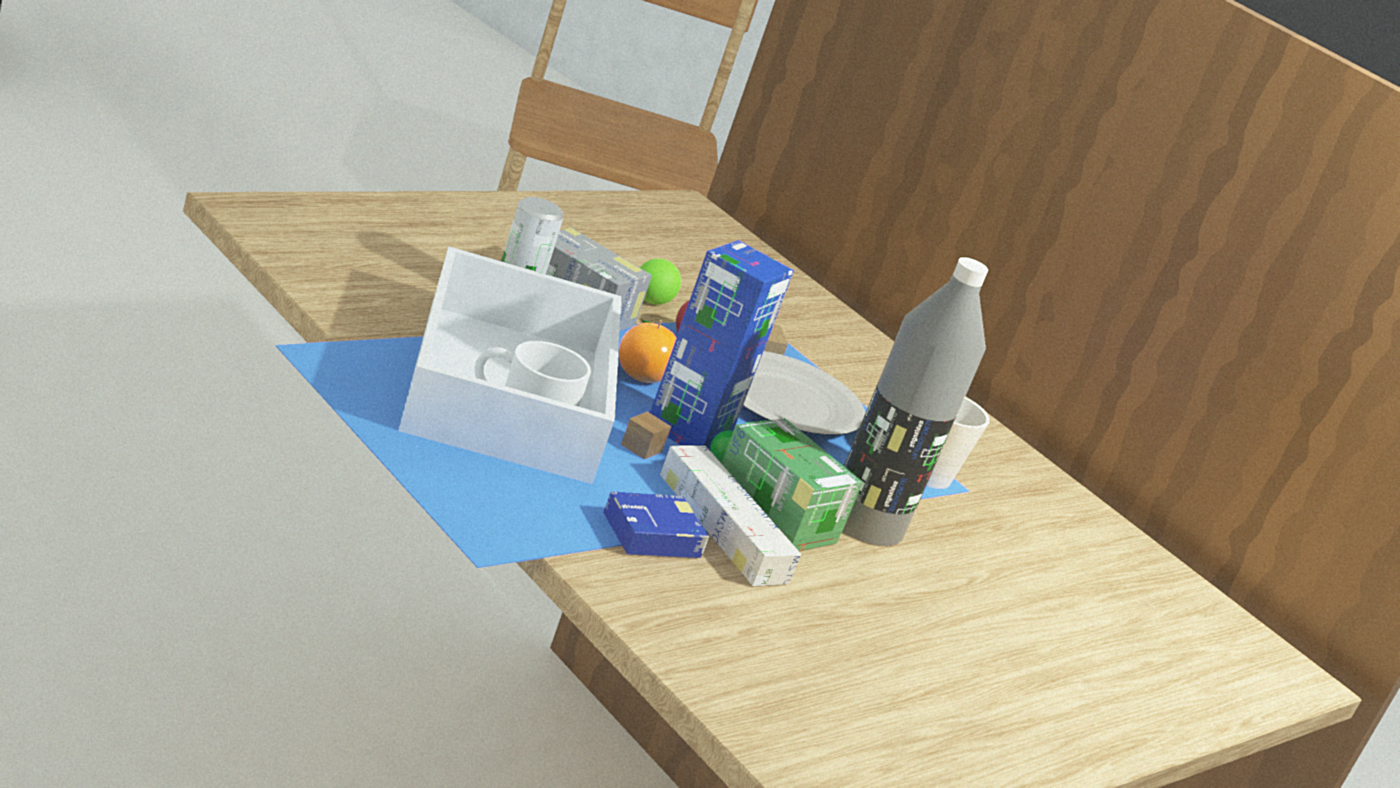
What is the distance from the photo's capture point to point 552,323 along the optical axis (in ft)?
7.218

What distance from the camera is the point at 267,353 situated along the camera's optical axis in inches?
147.40

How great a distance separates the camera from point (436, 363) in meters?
2.073

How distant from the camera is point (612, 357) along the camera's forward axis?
6.734 ft

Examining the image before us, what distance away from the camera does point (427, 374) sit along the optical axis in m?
1.903

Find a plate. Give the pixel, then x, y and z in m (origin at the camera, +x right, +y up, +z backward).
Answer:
[803,396], at (0.121, -0.003, -2.290)

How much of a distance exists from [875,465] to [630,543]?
29.4cm

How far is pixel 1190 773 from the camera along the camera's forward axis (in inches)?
74.35

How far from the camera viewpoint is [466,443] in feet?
6.358

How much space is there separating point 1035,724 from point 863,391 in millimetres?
632

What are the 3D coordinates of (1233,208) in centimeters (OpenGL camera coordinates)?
(60.1, 20.9, -219.8)

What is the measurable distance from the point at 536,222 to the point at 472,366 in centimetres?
19.4

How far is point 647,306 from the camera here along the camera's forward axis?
2.387 metres

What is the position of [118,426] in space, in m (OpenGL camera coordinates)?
(-1.000, -0.056, -3.357)

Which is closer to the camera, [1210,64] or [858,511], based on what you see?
[858,511]

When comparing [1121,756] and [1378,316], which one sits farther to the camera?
[1378,316]

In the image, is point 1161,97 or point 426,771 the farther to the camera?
point 426,771

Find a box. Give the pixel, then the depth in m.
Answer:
(792,481), 1.951 m

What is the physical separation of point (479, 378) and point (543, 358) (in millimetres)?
70
